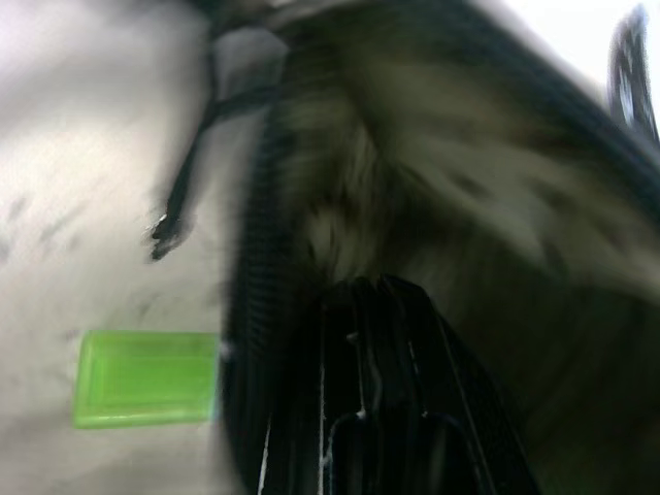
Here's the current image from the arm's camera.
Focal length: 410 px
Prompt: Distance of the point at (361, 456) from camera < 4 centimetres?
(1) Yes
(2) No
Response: 2

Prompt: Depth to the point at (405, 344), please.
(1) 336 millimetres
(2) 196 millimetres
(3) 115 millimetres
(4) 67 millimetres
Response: 4

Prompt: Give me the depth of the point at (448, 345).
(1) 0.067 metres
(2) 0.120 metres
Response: 1

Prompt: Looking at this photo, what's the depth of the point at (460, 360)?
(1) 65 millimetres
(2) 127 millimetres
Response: 1

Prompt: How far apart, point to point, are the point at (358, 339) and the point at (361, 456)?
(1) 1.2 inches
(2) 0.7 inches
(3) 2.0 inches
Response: 2

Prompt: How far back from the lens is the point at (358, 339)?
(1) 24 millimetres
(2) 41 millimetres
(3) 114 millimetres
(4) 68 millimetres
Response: 4

